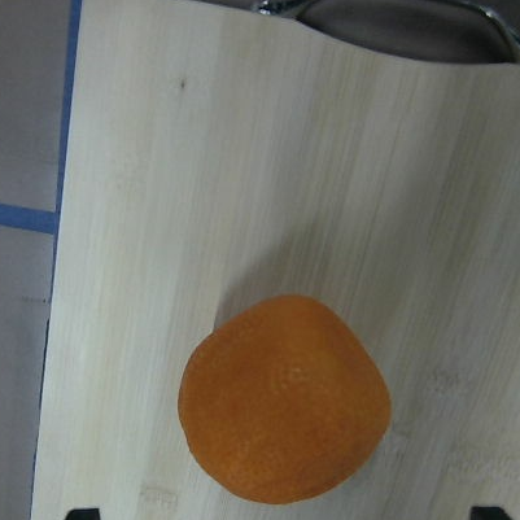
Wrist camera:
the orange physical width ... 7.3 centimeters
